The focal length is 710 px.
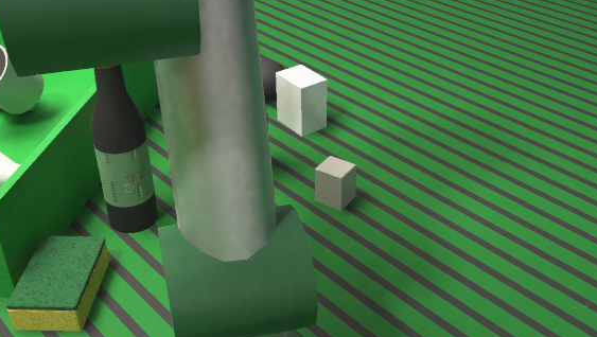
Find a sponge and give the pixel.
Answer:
(59,284)

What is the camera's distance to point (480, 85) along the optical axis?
1173 millimetres

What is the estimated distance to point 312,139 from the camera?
40.91 inches

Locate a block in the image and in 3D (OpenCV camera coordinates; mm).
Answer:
[335, 182], at (46, 18, 875)

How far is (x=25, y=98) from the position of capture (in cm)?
103.0

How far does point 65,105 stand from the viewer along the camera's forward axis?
1129 mm

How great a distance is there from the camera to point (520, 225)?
867 millimetres

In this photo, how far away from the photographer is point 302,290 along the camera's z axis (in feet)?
1.80

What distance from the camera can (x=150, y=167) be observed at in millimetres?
846

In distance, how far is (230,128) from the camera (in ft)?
1.68

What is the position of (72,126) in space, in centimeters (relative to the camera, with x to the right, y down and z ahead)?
(-27.5, -5.1, 86.4)

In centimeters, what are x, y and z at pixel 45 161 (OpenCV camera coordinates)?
(-28.7, -0.8, 80.6)
